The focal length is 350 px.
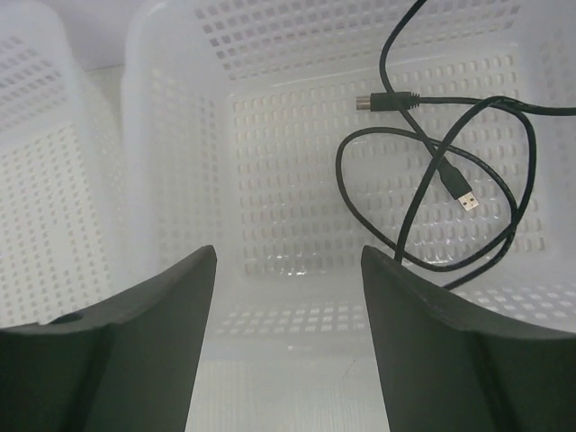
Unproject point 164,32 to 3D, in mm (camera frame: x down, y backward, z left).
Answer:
(-149, -276, 99)

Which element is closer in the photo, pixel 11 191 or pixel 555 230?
pixel 555 230

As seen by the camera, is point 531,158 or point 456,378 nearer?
point 456,378

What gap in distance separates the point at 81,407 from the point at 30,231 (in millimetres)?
401

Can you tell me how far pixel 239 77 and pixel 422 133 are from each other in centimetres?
17.8

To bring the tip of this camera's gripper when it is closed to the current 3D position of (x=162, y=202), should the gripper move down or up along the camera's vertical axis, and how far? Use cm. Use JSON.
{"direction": "up", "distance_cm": 3.2}

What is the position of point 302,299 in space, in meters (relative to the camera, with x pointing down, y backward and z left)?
(0.070, -0.315, -0.012)

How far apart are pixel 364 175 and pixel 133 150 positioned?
0.623ft

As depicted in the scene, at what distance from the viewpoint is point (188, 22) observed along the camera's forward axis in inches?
11.06

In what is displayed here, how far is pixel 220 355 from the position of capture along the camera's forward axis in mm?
327

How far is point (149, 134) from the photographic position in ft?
0.851

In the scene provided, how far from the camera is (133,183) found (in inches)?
9.69

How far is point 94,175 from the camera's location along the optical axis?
255 mm

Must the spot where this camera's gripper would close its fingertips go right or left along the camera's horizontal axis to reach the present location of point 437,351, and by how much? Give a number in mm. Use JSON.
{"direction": "right", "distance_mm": 34}

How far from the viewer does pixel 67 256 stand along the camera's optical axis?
0.365 metres

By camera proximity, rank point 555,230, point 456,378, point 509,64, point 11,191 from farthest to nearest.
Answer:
point 11,191
point 509,64
point 555,230
point 456,378

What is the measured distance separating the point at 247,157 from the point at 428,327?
0.926 ft

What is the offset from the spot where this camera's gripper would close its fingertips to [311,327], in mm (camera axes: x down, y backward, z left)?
(77, -163, -22)

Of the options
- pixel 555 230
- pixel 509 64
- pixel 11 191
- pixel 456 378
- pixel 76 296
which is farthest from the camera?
pixel 11 191

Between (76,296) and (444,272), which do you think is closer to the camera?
(444,272)

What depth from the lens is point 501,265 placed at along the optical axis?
283 millimetres

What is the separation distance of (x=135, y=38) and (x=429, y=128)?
0.250m

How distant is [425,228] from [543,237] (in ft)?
0.297

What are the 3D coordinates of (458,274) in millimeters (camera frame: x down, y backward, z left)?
(44, -288, -140)

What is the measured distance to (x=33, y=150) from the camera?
1.278 feet

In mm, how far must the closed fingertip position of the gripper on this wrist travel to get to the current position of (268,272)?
176

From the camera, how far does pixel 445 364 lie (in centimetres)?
7.1
